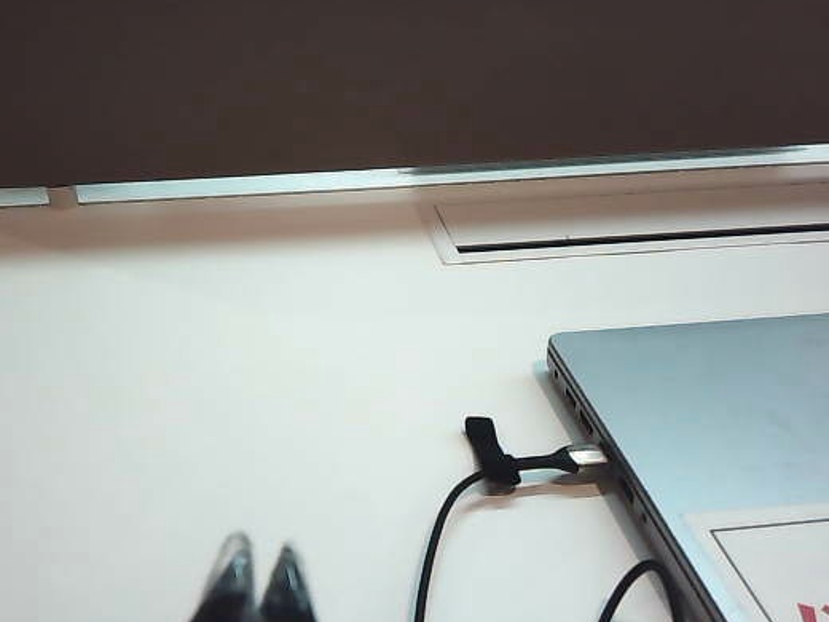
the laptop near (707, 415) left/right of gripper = right
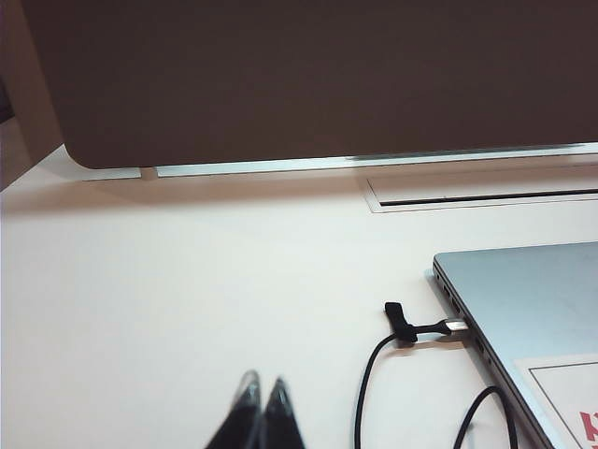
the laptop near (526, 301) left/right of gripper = right
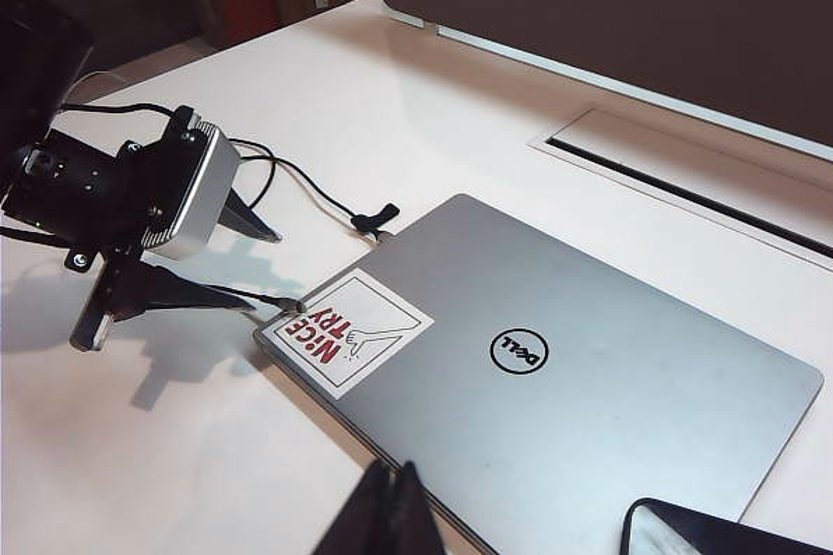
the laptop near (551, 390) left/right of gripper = right
